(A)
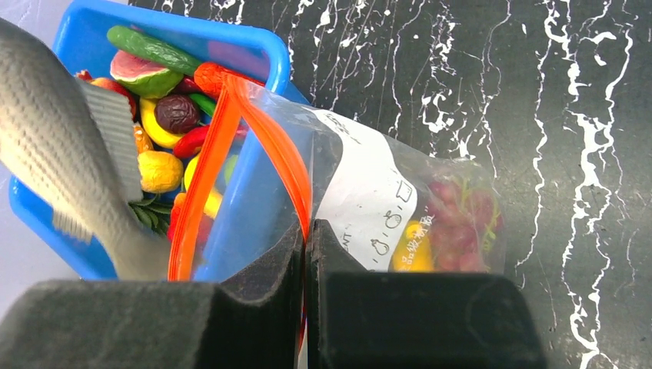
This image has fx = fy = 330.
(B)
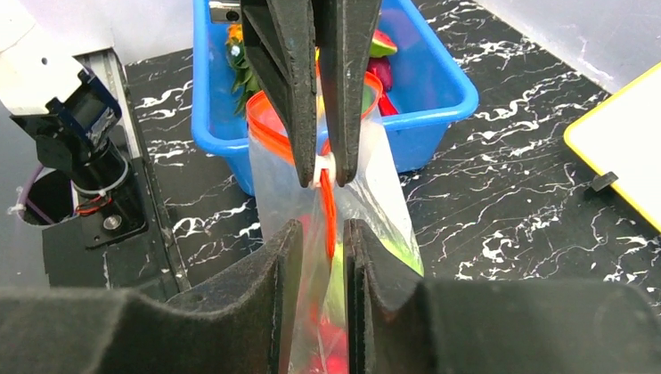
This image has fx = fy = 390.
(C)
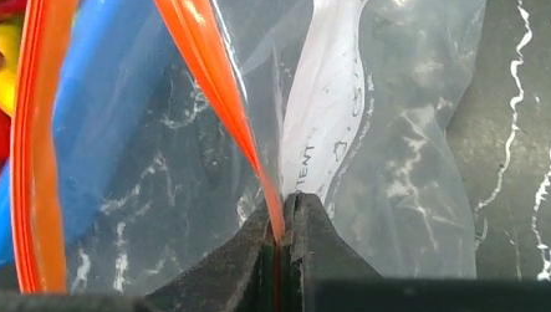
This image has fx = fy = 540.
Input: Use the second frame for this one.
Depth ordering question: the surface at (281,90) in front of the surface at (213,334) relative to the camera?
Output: no
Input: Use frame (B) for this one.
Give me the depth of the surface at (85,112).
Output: 0.399 m
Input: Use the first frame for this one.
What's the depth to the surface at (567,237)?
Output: 0.280 m
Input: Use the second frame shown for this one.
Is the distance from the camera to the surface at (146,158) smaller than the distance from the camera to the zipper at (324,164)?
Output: no
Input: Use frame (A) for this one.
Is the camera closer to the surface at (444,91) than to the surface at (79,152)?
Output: no
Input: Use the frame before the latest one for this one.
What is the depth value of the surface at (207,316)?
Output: 0.049 m
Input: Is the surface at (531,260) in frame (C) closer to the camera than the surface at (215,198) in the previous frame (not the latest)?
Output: yes
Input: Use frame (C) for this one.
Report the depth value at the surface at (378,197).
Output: 0.353 m
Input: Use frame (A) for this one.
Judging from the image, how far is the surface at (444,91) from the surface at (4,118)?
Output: 0.339 m
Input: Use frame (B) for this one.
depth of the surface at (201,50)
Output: 0.473 m
